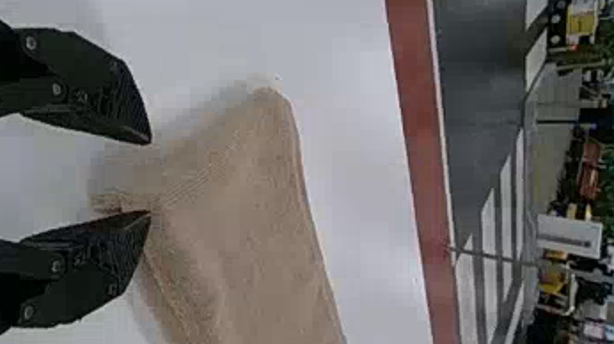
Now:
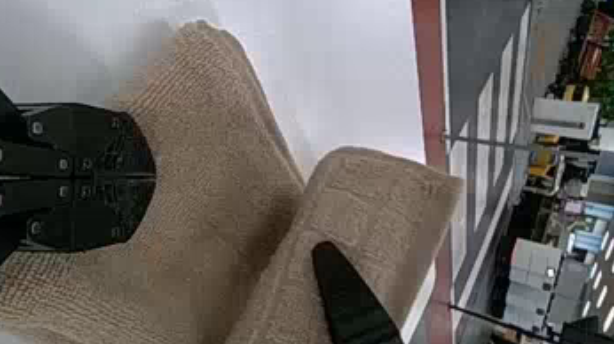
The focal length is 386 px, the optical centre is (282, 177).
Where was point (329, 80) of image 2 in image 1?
[345, 211]
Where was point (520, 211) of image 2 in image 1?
[536, 331]
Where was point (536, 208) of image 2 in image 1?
[553, 329]
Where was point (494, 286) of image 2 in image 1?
out of view
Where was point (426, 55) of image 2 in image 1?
[428, 172]
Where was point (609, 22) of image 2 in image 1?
[601, 147]
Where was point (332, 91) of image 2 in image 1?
[348, 219]
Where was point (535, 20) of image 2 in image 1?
[529, 142]
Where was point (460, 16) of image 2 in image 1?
[458, 139]
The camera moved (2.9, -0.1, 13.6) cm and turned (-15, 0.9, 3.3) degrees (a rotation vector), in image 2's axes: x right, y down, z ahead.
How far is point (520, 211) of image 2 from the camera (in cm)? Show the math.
Same point in image 1: (536, 331)
Lens distortion: small
With the camera's turn undone = (536, 331) rotated by (15, -0.9, -3.3) degrees = (518, 209)
Disparity in x = 518 - 520 = -2 px, too small to triangulate
Estimated depth: about 810.5 cm
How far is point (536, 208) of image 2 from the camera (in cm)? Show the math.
Same point in image 1: (553, 329)
Lens distortion: small
With the camera's turn undone = (553, 329) rotated by (15, -0.9, -3.3) degrees = (533, 206)
Disparity in x = 533 - 536 = -3 px, too small to triangulate
Estimated depth: about 797.4 cm
